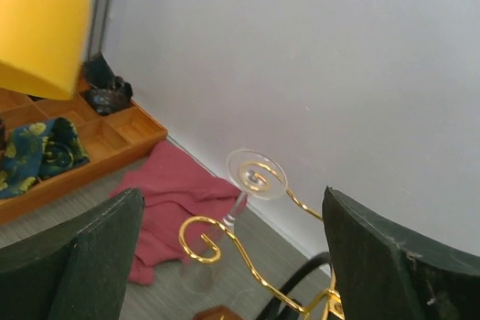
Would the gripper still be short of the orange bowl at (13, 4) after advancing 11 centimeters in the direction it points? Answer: no
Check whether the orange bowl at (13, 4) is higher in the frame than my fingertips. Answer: Yes.
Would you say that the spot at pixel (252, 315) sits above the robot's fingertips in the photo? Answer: No.
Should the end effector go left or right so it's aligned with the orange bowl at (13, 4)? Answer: The orange bowl at (13, 4)? left.
